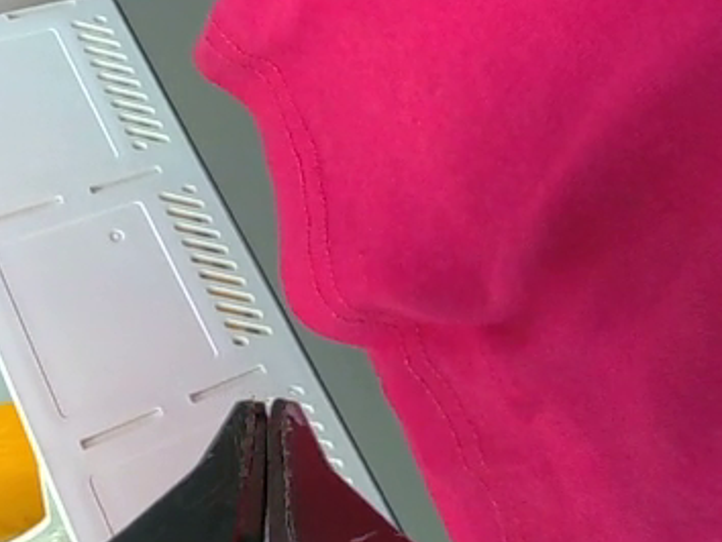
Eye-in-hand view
By how much does the camera's distance to the spot at pixel (45, 121) exceed its distance to the spot at pixel (498, 62)? [centimeters] A rough figure will do. Use a full sentence.
Answer:
The spot at pixel (45, 121) is more remote from the camera than the spot at pixel (498, 62) by 13cm.
How much distance separates the camera from the spot at pixel (682, 341)? [centimeters] A rough figure will do. Use a full sentence.
Answer:
The distance between the lens and the spot at pixel (682, 341) is 13cm.
Tell me how far into the scene the spot at pixel (429, 382) sits, measured from the camera. [centimeters] A rough figure will do. Use a full sentence.
Answer:
The range from the camera to the spot at pixel (429, 382) is 19cm.
For the log: distance between the spot at pixel (209, 117) and the spot at pixel (498, 62)? [centimeters] A rough figure will do. Use a full sentence.
Answer:
The distance separating the spot at pixel (209, 117) and the spot at pixel (498, 62) is roughly 14cm.
